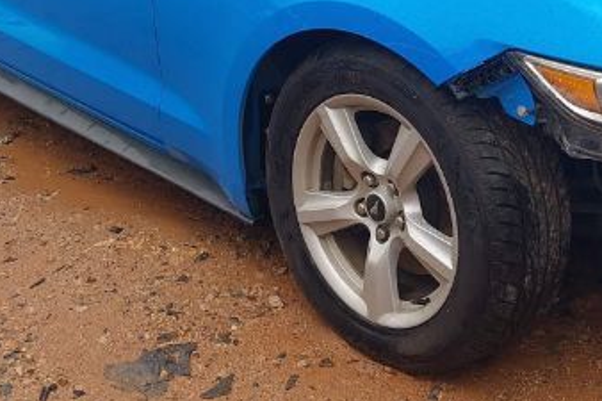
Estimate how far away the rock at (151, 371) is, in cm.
295.5
